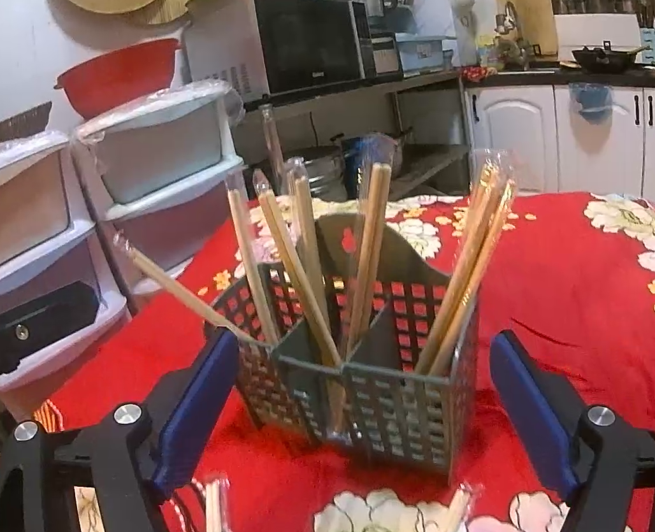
Q: Which one is more in the foreground, the spot at pixel [631, 346] or the holder at [360, 389]?
A: The holder at [360, 389] is closer.
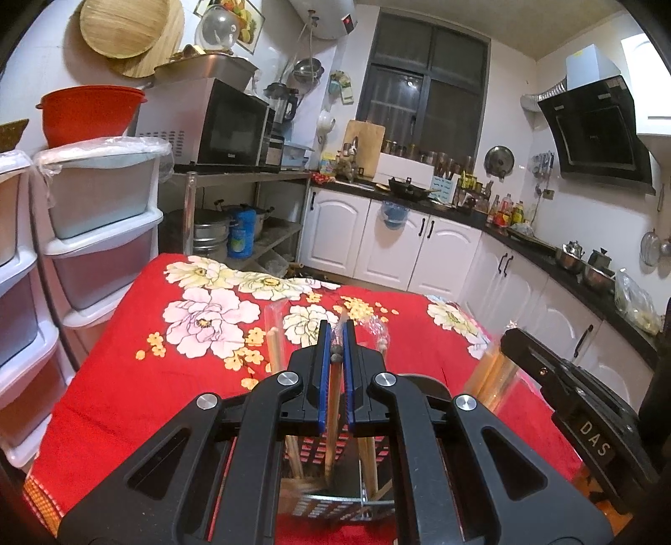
Q: Which one is more in the foreground, the spot at pixel [166, 188] or the red-clothed worktop at [126, 369]?
A: The red-clothed worktop at [126, 369] is closer.
